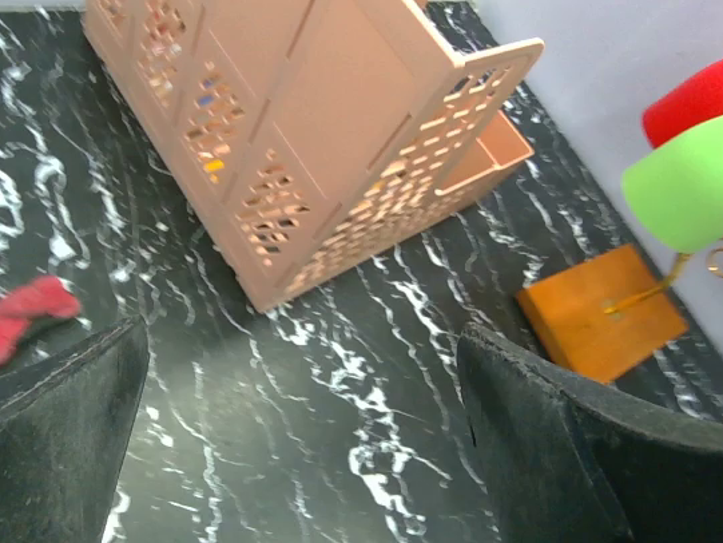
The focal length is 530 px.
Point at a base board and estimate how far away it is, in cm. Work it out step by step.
Pixel: (599, 316)
Opposite edges: (571, 269), (634, 365)
Apparent size = √((634 - 571)² + (365 - 269)²) = 115 px
Real size ≈ 11.8 cm
Depth = focal length · real size / apparent size = 530 · 11.8 / 115 = 54.4 cm
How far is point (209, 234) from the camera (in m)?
0.45
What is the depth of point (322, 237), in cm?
33.4
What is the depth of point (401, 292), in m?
0.50
